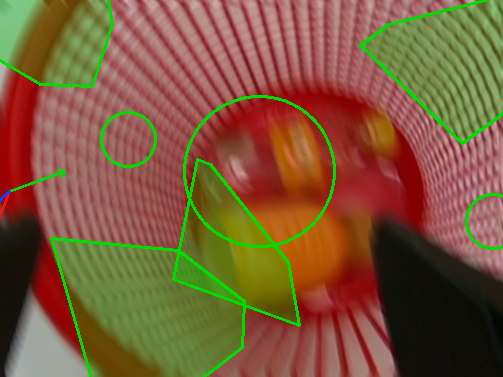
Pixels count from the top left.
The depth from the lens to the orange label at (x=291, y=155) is 39.4 cm.
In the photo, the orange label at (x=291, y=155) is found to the right of the gripper.
